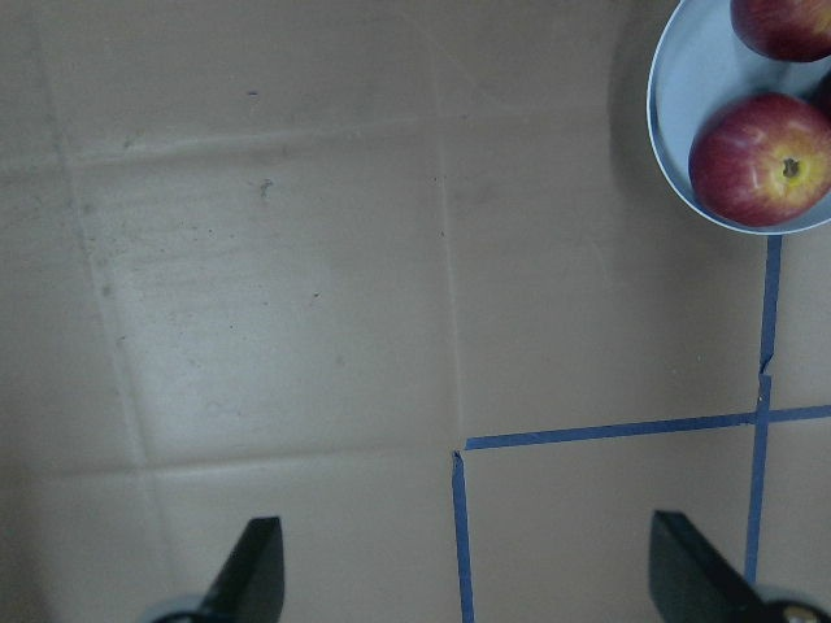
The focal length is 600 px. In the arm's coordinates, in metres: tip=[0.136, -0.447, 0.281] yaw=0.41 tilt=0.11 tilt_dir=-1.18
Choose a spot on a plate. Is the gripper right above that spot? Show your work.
Plate: at (703, 70)
Spot straight below the gripper: (436, 311)
Offset right in the picture ≈ 0.175 m
Offset up in the picture ≈ 0.160 m
Picture right, in the arm's axes = (cos(yaw), sin(yaw)) = (cos(0.41), sin(0.41)) = (0.917, 0.399)
Picture up, in the arm's axes = (-sin(yaw), cos(yaw)) = (-0.399, 0.917)
Move = offset right × picture right + offset up × picture up = 0.175 × (0.917, 0.399) + 0.160 × (-0.399, 0.917) = (0.097, 0.217) m
Goal = tip + move = (0.136, -0.447) + (0.097, 0.217) = (0.233, -0.230) m
Distance to move = √(0.097² + 0.217²) = 0.238 m
Lined up (within 0.02 m)? 0.238 ≥ 0.02, so no
